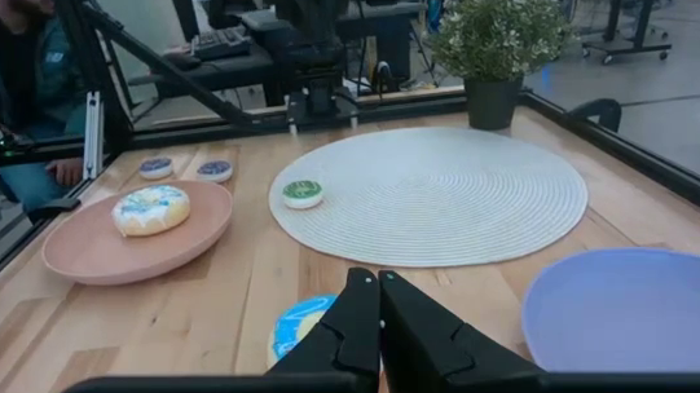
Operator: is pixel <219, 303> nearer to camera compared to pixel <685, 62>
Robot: Yes.
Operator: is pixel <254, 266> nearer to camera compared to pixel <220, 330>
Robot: No.
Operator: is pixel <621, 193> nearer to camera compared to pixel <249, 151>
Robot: Yes.
